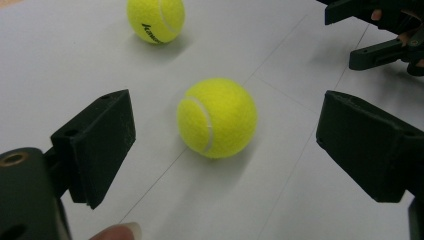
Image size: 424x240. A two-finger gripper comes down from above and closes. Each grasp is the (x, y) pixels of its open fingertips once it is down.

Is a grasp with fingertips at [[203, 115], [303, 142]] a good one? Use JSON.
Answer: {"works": false, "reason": "finger_hits_object"}

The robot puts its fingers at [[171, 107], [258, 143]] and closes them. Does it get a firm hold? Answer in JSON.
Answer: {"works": true}

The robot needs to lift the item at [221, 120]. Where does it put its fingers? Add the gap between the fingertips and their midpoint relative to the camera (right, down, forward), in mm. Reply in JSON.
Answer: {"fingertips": [[164, 109], [265, 138]], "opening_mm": 87, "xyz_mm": [2, 3, 181]}

